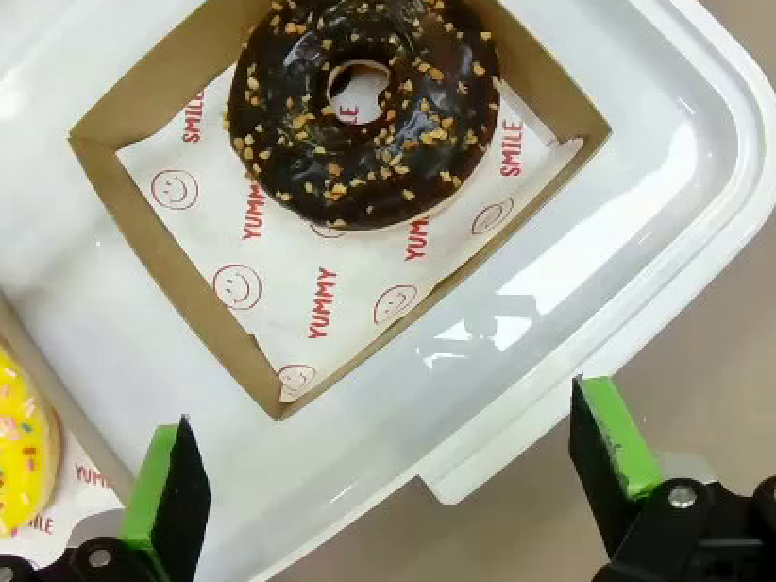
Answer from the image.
> Does the cardboard box at pixel column 201, row 46 surpass 20 cm in width?
no
> whats closer to the camera the cardboard box at pixel column 201, row 46 or the chocolate nut donut at pixel column 369, row 176
Tell me briefly.
Should be the chocolate nut donut.
